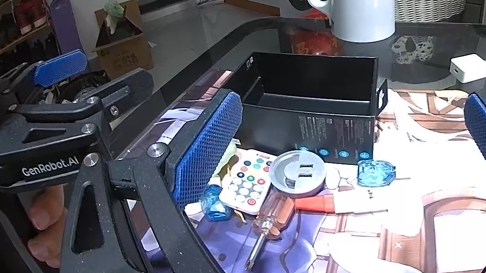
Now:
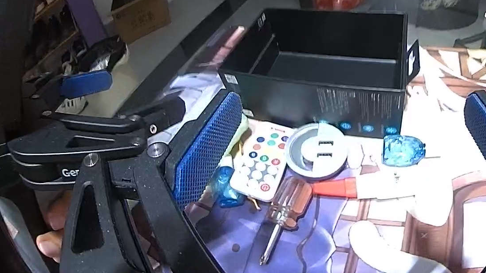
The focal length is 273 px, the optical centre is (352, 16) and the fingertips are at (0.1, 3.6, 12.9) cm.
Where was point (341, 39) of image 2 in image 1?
[319, 79]
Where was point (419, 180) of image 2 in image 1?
[391, 197]
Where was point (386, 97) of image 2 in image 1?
[358, 122]
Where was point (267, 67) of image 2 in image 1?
[255, 101]
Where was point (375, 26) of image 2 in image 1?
[349, 69]
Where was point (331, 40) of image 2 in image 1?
[311, 80]
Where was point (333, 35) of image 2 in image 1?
[313, 75]
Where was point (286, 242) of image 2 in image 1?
[269, 252]
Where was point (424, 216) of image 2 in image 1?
[398, 228]
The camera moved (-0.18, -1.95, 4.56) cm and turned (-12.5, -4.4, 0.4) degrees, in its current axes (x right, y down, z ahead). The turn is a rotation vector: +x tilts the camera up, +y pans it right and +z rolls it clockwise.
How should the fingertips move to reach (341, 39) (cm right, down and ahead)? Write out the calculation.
Same point in image 1: (319, 79)
Lens distortion: too large to triangulate
Estimated depth ≈ 33.0 cm
Right of the camera = (x - centre x) * depth / focal length = (341 - 352) * 33.0 / 273 = -1.3 cm
Down from the camera = (y - centre y) * depth / focal length = (39 - 16) * 33.0 / 273 = 2.8 cm
Offset = (right, down, depth) - fingertips = (-1.3, 2.8, 33.0) - (0.1, 3.6, 12.9) = (-1.4, -0.8, 20.1) cm
Would the fingertips close on that exact spot? no
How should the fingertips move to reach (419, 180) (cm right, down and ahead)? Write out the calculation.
Same point in image 1: (391, 197)
Lens distortion: too large to triangulate
Estimated depth ≈ 20.4 cm
Right of the camera ≈ 5.9 cm
Down from the camera ≈ 14.4 cm
Offset = (right, down, depth) - fingertips = (5.9, 14.4, 20.4) - (0.1, 3.6, 12.9) = (5.8, 10.8, 7.5) cm
Would the fingertips close on that exact spot? no
